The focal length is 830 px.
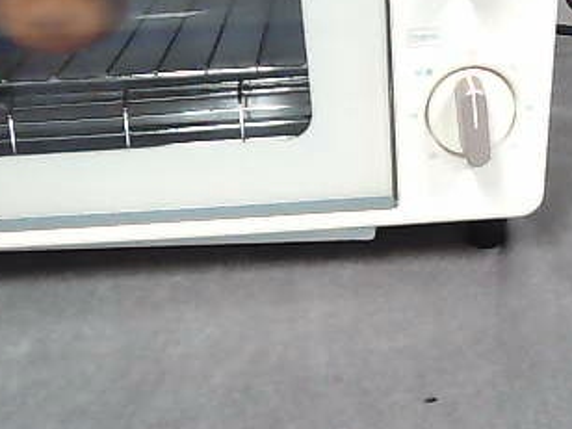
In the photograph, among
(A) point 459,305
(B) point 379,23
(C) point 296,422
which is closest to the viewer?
(C) point 296,422

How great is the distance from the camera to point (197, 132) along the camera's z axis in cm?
36.3

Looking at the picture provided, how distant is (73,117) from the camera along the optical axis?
363 millimetres

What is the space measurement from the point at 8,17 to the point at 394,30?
0.492 feet

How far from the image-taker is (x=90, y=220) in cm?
38.2

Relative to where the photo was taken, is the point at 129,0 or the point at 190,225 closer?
the point at 129,0

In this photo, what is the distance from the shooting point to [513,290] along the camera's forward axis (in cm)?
36.4

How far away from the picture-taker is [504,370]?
31.7 centimetres

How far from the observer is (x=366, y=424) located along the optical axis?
0.979ft

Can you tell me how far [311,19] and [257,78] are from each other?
3.3 centimetres

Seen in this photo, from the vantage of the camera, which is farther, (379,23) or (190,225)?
(190,225)

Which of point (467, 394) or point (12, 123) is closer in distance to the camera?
point (467, 394)

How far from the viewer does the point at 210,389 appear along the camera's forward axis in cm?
32.4

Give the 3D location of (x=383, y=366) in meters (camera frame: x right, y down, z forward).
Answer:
(0.039, 0.060, 0.327)

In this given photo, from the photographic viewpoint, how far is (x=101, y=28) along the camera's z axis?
13.56 inches

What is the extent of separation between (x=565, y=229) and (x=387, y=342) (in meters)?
0.125

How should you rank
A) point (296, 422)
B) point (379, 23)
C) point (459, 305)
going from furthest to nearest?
1. point (459, 305)
2. point (379, 23)
3. point (296, 422)

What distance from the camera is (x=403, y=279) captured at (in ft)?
1.246

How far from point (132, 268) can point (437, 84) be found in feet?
0.559

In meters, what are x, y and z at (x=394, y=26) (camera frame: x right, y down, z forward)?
(0.042, -0.072, 0.332)

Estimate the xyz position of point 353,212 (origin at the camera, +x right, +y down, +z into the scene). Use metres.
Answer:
(0.030, -0.001, 0.374)

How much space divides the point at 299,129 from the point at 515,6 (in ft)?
0.323

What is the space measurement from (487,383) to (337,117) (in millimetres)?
126
